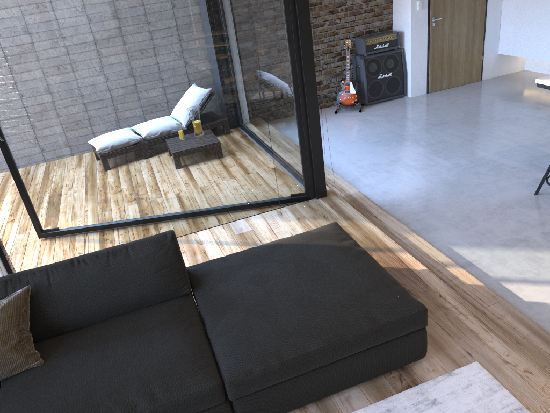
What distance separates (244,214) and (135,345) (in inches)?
80.8

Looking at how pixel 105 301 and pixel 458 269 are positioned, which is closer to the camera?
pixel 105 301

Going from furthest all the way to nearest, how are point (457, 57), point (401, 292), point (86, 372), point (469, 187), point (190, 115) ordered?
1. point (457, 57)
2. point (469, 187)
3. point (190, 115)
4. point (401, 292)
5. point (86, 372)

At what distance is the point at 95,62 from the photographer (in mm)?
3585

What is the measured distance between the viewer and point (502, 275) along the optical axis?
10.6ft

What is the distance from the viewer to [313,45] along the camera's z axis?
6.78 meters

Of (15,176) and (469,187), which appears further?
(469,187)

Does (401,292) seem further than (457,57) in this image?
No

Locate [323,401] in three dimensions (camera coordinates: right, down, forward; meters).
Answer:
(0.23, 0.89, 2.27)

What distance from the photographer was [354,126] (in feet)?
20.8

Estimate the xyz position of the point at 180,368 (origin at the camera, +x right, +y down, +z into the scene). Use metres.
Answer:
(-0.41, 0.67, 2.07)

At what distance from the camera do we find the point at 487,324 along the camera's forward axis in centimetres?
257

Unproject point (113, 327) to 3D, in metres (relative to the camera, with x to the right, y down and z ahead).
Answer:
(-0.81, 0.57, 2.39)

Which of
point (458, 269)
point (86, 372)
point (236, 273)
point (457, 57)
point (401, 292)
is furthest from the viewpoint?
point (457, 57)

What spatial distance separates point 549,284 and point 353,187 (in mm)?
1888

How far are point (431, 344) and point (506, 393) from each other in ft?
1.40

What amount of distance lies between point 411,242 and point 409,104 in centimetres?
389

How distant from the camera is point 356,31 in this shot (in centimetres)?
691

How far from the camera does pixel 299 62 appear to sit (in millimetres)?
3627

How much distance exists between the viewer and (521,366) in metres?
2.30

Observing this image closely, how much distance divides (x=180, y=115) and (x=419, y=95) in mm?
4550

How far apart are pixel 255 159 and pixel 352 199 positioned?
3.13 ft

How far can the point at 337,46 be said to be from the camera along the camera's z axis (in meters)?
6.90
